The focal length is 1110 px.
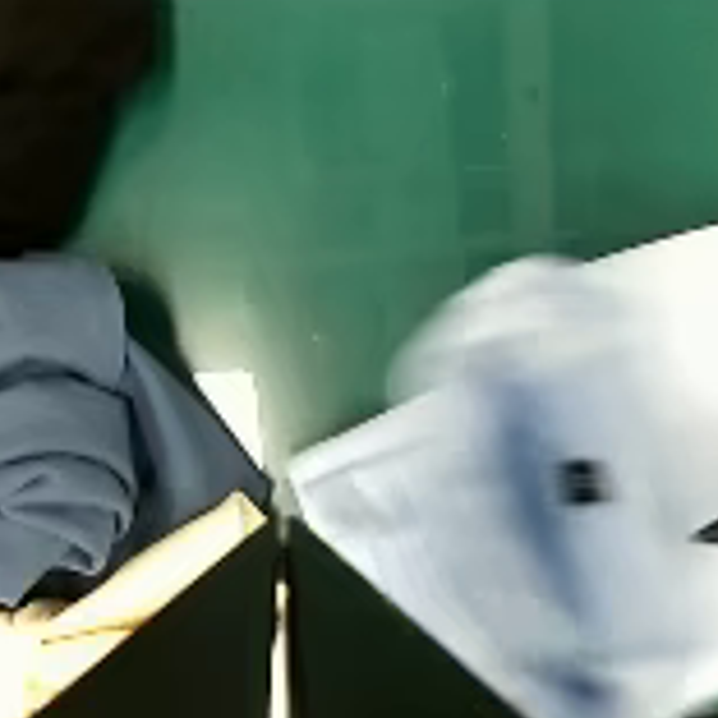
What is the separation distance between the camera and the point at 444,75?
1.485 ft

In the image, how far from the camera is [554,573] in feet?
1.370

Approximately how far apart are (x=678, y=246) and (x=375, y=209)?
11.7 cm

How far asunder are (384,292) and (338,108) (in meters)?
0.078

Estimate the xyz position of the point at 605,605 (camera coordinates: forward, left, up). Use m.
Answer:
(0.421, -0.093, -0.093)

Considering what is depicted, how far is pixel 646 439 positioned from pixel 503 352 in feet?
0.206

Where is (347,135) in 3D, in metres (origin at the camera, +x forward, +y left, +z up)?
(0.451, 0.005, 0.090)

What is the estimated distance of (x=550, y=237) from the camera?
1.454 feet

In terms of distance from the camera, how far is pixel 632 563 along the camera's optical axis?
1.385ft

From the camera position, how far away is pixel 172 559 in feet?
1.363

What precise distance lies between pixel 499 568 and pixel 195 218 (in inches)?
7.22

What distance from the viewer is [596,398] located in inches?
16.52

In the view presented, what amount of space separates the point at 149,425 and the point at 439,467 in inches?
4.42

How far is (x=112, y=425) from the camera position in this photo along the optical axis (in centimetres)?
40.9

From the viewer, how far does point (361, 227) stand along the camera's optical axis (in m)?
0.447

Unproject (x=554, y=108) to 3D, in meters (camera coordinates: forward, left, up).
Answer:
(0.448, -0.077, 0.099)

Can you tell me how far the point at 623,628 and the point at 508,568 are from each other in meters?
0.051

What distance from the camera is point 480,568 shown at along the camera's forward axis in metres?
0.414
